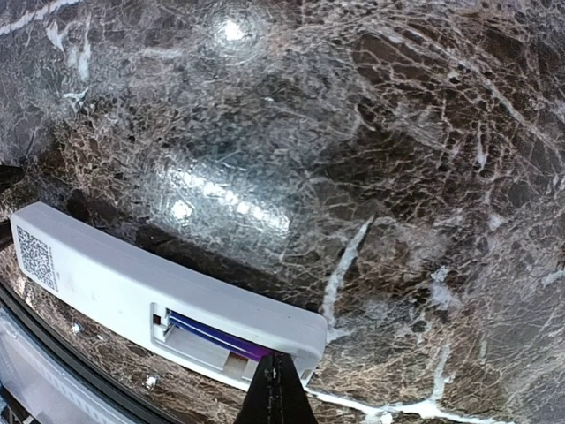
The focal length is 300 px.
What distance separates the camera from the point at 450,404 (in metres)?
0.104

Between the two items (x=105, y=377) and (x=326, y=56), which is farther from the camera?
(x=105, y=377)

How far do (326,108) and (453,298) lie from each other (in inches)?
2.97

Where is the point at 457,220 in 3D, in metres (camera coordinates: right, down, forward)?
(0.056, 0.002, 0.081)

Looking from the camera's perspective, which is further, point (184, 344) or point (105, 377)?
point (105, 377)

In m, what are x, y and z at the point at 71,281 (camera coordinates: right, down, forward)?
(-0.085, 0.029, 0.104)

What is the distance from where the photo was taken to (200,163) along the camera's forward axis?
9.7cm

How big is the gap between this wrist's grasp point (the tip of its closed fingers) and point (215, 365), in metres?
0.026

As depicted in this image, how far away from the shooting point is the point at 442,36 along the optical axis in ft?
0.213

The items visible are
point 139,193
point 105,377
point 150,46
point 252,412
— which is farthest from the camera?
point 105,377

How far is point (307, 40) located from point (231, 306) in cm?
8.6

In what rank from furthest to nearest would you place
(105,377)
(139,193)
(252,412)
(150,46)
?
(105,377) > (139,193) > (150,46) > (252,412)

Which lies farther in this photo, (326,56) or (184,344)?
(184,344)

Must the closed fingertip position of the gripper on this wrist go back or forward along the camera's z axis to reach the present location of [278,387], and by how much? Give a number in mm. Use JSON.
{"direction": "back", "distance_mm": 20}

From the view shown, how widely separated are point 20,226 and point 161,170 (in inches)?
3.08

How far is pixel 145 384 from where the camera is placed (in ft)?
0.526

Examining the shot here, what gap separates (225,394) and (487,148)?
15.8cm

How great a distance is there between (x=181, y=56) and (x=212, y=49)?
0.011 meters

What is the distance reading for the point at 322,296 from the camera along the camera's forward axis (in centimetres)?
10.2

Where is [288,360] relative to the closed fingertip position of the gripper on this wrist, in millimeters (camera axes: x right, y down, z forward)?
(4, -7, -9)

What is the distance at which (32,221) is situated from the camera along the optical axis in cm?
10.4

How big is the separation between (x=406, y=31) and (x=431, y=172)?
0.041 metres

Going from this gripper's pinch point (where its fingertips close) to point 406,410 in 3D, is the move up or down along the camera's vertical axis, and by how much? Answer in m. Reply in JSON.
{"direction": "down", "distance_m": 0.040}

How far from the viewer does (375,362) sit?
0.106 m

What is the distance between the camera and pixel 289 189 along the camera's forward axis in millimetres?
92

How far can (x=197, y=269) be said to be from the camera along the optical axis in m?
0.113

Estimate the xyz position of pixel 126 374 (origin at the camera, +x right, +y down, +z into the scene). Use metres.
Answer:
(-0.097, 0.107, 0.163)
